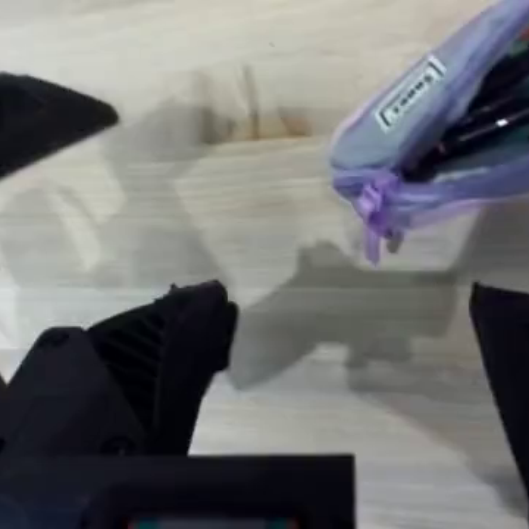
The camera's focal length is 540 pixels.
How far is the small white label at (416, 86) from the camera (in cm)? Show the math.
Physical size ≈ 3.7 cm
Edge pixels: (379, 122), (441, 63)
Apparent size = sqrt((441 - 379)^2 + (122 - 63)^2) = 86 px
Depth = focal length * physical size / apparent size = 540 * 3.7 / 86 = 23.2 cm
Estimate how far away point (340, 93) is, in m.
0.316
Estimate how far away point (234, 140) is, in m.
0.336
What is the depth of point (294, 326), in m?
0.339
